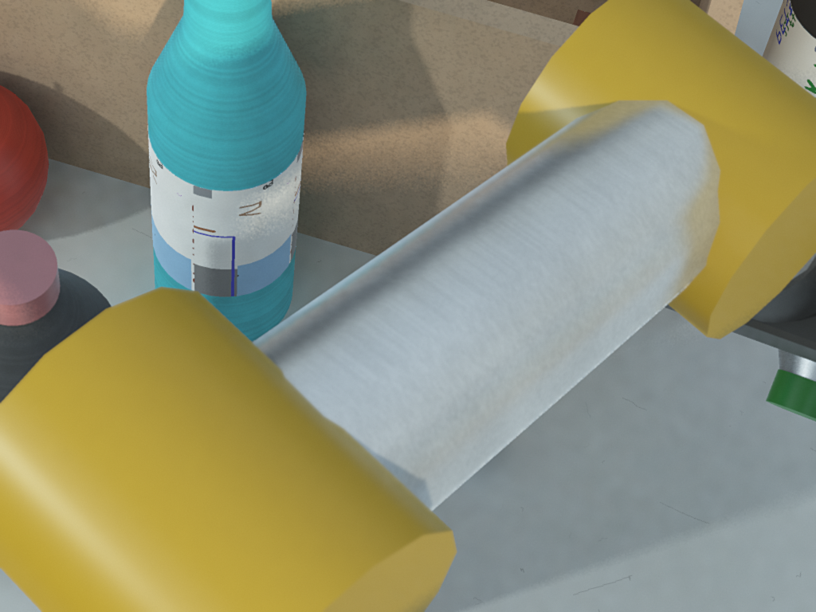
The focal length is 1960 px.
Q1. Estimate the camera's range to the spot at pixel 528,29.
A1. About 725 millimetres.

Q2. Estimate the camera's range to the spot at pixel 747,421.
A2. About 841 millimetres.

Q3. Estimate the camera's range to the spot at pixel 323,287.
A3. About 859 millimetres.

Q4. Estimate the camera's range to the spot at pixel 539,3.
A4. About 953 millimetres.

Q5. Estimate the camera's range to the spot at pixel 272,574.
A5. About 348 millimetres.

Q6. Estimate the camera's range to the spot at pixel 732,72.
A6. About 503 millimetres.

